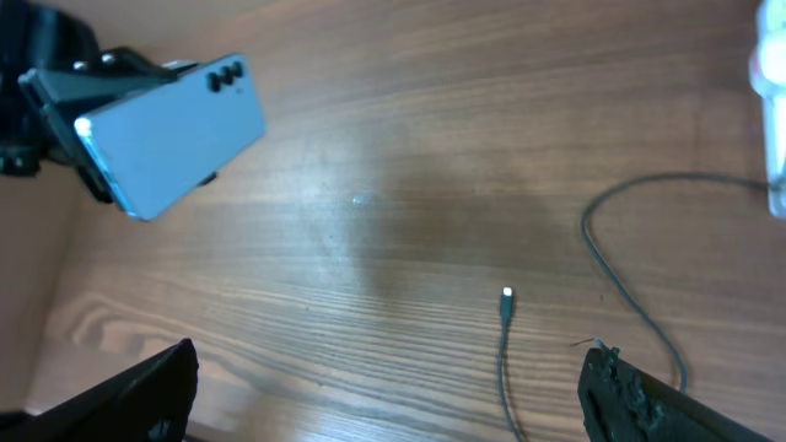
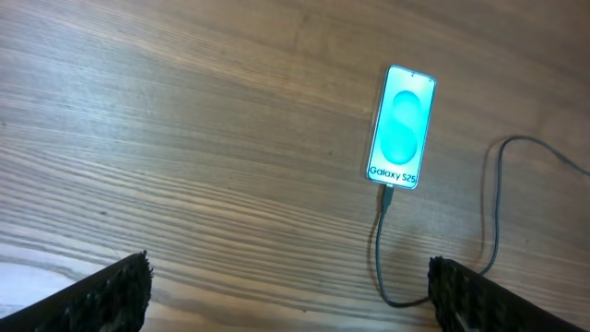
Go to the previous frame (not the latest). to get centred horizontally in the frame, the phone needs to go right.
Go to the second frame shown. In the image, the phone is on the right.
